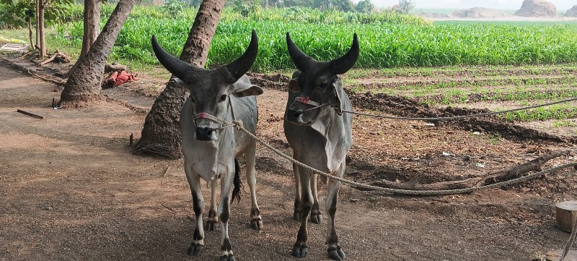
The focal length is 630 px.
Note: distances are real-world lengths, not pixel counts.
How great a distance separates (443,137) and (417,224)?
4128mm

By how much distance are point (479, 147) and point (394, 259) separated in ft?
14.8

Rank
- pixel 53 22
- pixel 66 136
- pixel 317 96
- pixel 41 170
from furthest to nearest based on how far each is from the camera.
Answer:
pixel 53 22 → pixel 66 136 → pixel 41 170 → pixel 317 96

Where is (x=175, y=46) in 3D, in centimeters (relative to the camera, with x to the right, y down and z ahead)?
(-404, -299, 2247)

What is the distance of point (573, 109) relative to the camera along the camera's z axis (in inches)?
521

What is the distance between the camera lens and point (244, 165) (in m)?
8.89

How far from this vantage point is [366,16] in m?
52.1

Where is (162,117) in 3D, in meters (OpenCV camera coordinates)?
(-1.85, -0.19, 9.22)

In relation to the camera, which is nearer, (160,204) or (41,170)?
(160,204)

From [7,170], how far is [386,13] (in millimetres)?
48733

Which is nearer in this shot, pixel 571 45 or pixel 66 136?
pixel 66 136

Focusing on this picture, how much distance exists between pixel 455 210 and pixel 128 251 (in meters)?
3.55

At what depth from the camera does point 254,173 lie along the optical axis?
6.71 meters

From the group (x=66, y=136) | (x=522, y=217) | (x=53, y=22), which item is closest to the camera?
(x=522, y=217)

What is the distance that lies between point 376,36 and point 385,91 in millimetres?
9134

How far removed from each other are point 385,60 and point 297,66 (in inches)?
606

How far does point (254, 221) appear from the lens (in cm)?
653

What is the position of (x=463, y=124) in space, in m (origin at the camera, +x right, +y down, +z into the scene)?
(3.18, -0.10, 11.42)

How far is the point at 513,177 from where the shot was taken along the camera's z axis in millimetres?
7414

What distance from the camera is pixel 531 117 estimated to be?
12.2 m

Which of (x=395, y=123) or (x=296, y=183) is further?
(x=395, y=123)

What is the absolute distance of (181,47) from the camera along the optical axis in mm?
22562

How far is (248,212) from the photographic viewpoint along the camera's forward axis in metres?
7.05
